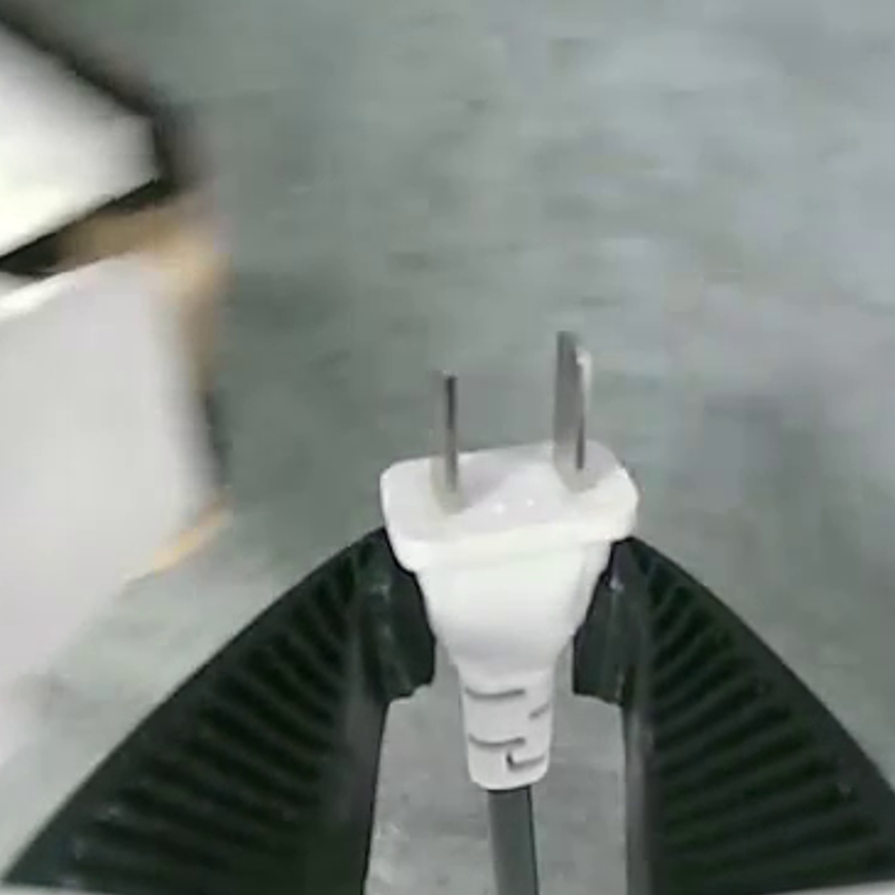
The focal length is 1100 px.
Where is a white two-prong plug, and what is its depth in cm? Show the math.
Position in the image: (506, 530)
Opposite edges: (424, 602), (630, 531)
Apparent size = √((630 - 424)² + (602 - 531)²) = 218 px
Actual size ≈ 2.4 cm
Depth = focal length · actual size / apparent size = 1100 · 2.4 / 218 = 12.1 cm
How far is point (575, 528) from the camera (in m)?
0.118
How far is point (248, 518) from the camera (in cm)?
20.3
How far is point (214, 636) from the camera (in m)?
0.219
